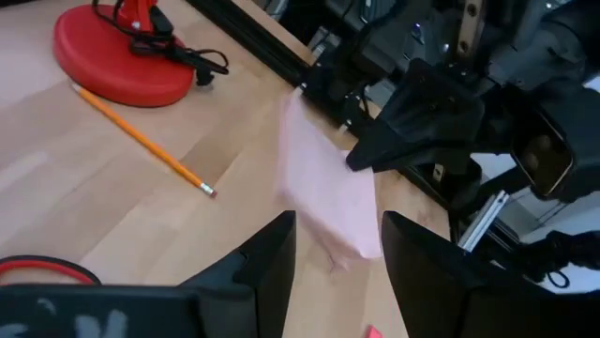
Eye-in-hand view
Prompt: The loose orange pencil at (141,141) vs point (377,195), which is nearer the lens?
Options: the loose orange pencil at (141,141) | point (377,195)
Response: the loose orange pencil at (141,141)

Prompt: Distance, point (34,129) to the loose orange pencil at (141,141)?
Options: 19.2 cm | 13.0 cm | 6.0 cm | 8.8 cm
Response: 8.8 cm

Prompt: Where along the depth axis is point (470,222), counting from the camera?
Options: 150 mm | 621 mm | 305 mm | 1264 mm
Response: 621 mm

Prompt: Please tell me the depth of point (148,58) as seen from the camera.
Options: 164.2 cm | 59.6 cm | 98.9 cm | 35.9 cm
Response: 35.9 cm

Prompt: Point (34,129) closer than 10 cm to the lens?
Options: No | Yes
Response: No

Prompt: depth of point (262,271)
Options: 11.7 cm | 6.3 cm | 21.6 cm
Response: 6.3 cm

